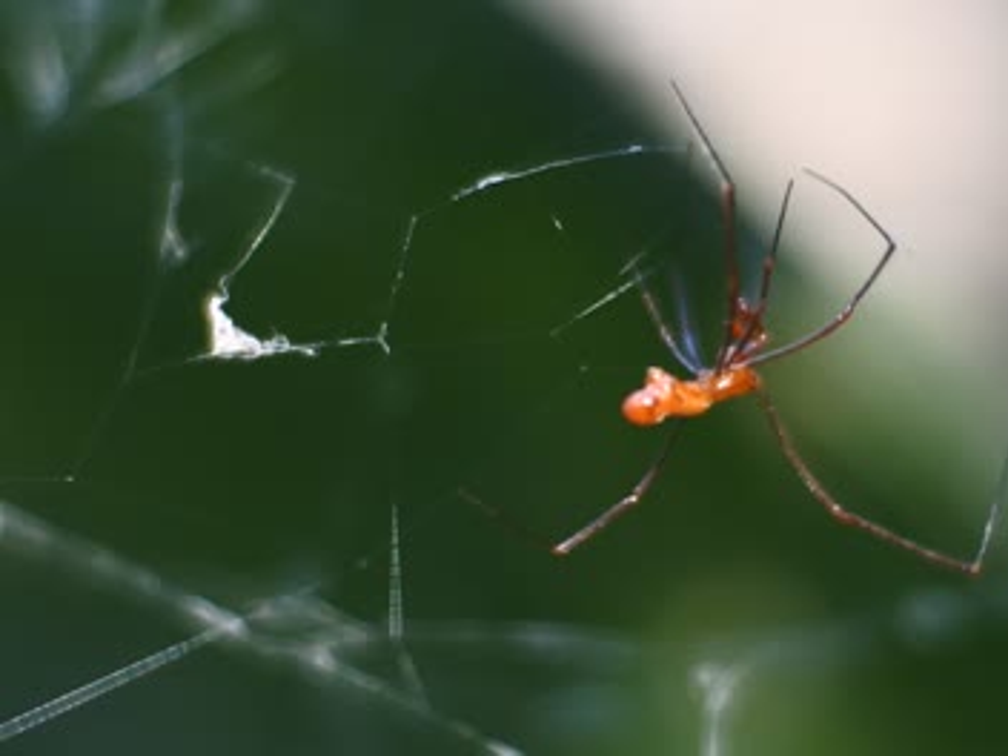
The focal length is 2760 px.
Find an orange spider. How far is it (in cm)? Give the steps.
Pixel: (748, 379)
Endpoints: (674, 87), (966, 574)
Apparent size = √((966 - 674)² + (574 - 87)²) = 568 px
True size ≈ 1.5 cm
Depth = focal length · true size / apparent size = 2760 · 1.5 / 568 = 7.3 cm
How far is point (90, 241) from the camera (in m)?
0.071
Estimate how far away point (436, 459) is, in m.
0.073
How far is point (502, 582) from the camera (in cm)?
7.4
